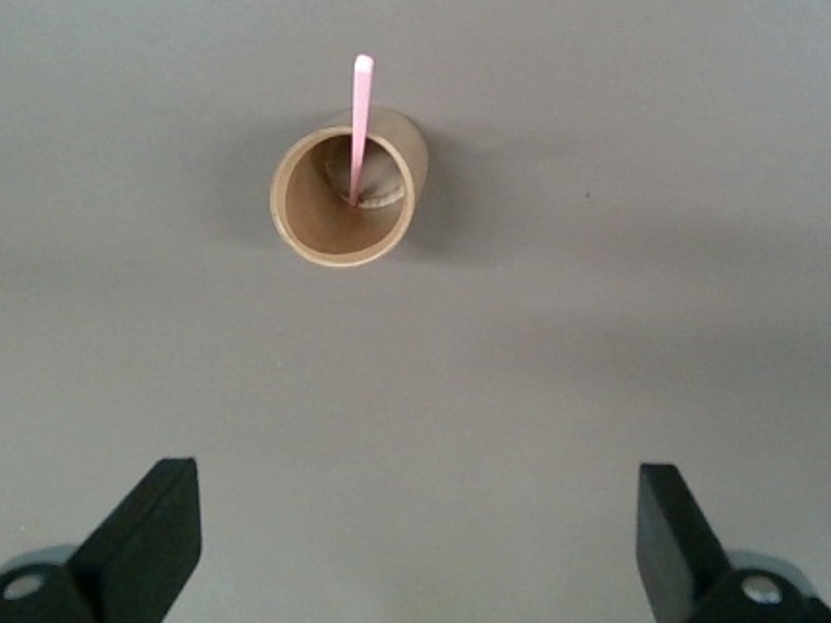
Query: Identify whether the chopstick located at (361, 126) is left or right of the gripper in the image.
(A) right
(B) left
Result: B
Query: What is the projected distance from the fingertips to the chopstick located at (361, 126) along the approach direction?
(A) 10.4 inches
(B) 94.7 inches
(C) 45.4 inches
(D) 21.8 inches
Result: A
Query: Report the chopstick located at (361, 126)'s offset above or below the gripper's aim line in the gripper's frame.
(A) up: 3.0 inches
(B) down: 3.0 inches
Result: A
